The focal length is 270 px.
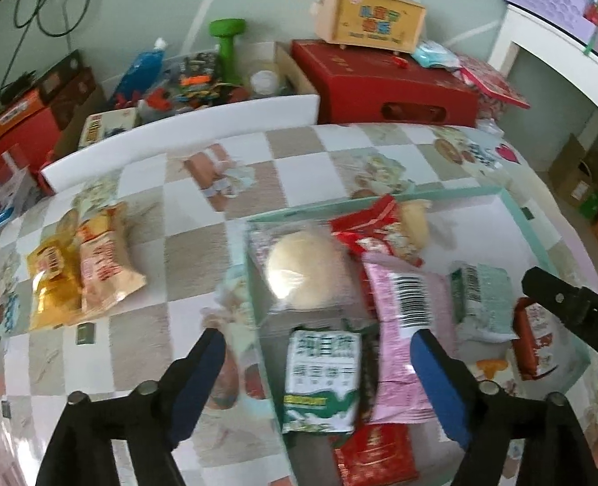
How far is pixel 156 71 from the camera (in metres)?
0.40

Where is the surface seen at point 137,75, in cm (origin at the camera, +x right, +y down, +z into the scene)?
(-31.1, -32.2, 38.2)

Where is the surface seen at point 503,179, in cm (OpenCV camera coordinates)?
(27.0, -9.0, 28.4)

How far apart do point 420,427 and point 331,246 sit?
0.487 ft

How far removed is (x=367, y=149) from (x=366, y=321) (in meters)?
0.21

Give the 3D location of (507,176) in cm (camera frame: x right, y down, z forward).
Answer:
(27.8, -9.6, 28.3)

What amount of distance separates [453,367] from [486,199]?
0.26 metres

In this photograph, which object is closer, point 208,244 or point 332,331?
point 332,331

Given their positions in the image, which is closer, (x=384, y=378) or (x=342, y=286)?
(x=384, y=378)

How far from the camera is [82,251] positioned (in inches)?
6.96

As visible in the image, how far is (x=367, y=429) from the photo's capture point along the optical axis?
5.61 inches

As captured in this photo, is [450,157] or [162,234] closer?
[162,234]

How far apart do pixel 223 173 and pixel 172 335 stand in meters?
0.17

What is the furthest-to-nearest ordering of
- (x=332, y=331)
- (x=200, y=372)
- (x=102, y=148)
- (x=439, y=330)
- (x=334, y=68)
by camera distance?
(x=334, y=68), (x=102, y=148), (x=332, y=331), (x=439, y=330), (x=200, y=372)

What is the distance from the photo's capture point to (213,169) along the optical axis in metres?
0.28

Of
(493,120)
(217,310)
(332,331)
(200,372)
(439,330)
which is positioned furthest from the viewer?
(493,120)

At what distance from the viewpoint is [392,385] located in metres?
0.12

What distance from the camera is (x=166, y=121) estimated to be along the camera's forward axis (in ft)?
0.93

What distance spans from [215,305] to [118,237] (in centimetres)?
10.3

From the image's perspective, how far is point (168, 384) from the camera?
0.07 m

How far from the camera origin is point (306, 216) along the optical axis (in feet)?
0.70

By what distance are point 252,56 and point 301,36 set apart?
0.12 meters

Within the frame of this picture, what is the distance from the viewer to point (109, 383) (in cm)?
15.9
